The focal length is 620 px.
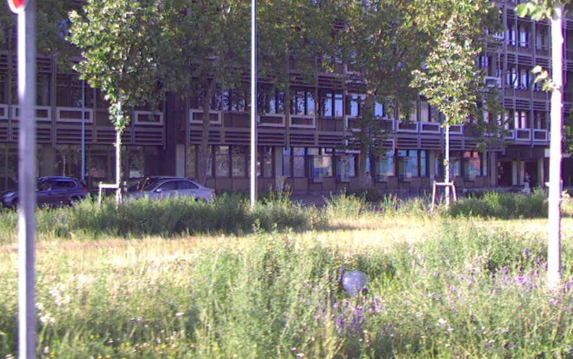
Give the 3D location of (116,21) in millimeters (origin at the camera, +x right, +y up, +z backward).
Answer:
(-3804, 3382, -13554)

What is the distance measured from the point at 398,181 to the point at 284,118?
12.5 metres

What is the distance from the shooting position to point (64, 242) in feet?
33.8

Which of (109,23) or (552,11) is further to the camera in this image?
(109,23)

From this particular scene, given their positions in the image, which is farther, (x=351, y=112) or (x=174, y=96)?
(x=351, y=112)

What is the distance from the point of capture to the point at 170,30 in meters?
28.2

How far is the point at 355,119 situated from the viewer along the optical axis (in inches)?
1532

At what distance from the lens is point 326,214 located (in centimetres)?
1551

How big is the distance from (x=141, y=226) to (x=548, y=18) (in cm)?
950

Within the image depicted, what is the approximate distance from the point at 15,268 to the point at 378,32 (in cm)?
2959

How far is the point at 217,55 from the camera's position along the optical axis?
3405 centimetres

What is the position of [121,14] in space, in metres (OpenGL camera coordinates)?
(-3.77, 3.61, -13.80)

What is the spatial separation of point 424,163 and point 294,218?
39255 mm

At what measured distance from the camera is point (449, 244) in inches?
267

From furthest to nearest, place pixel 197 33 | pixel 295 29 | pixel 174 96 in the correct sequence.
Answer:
pixel 174 96, pixel 295 29, pixel 197 33

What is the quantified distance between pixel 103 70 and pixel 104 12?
136 cm

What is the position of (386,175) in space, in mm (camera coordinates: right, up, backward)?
(7725, 365, -49363)

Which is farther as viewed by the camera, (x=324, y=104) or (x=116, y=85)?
(x=324, y=104)

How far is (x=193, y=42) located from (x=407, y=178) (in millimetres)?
23820

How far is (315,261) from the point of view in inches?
255

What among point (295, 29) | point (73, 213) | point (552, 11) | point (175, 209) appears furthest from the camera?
point (295, 29)

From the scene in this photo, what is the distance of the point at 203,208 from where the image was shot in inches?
531

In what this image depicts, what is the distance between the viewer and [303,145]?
4497cm
